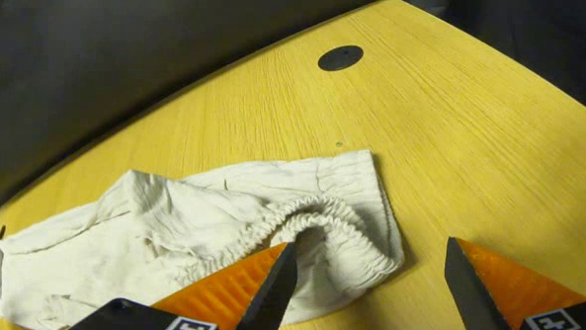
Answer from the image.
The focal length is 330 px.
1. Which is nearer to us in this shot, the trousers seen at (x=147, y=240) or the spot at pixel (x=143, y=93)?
the trousers seen at (x=147, y=240)
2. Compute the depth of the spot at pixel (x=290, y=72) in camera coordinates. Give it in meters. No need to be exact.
I'd estimate 0.38 m.
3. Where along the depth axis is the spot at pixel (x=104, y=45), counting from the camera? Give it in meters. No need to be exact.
Depth: 0.38 m.
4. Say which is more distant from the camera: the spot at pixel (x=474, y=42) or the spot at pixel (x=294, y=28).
The spot at pixel (x=294, y=28) is further away.
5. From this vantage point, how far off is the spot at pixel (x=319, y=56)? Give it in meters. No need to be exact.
0.38 m from the camera.
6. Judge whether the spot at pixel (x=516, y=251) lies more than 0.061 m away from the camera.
Yes.
